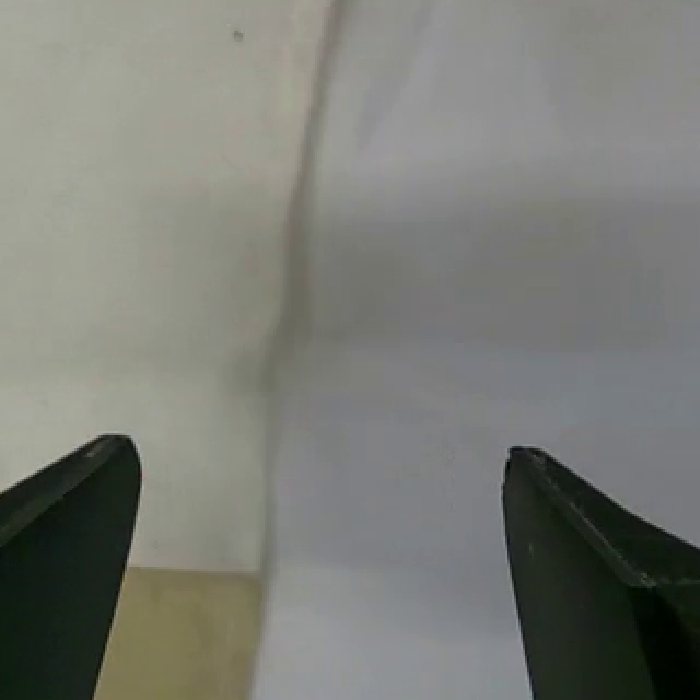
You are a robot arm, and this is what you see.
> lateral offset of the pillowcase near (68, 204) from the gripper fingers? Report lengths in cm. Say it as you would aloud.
Left by six centimetres.
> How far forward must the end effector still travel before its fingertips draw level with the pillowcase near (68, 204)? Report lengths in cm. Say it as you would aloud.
Seven centimetres.
